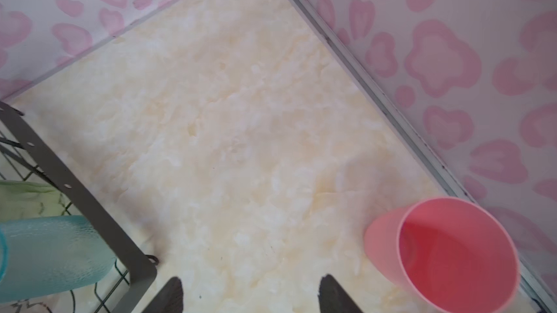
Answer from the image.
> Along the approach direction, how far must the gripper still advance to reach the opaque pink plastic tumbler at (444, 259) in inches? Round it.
~4 inches
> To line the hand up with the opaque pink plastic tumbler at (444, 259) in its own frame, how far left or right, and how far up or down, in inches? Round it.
Right: 8 inches / down: 3 inches
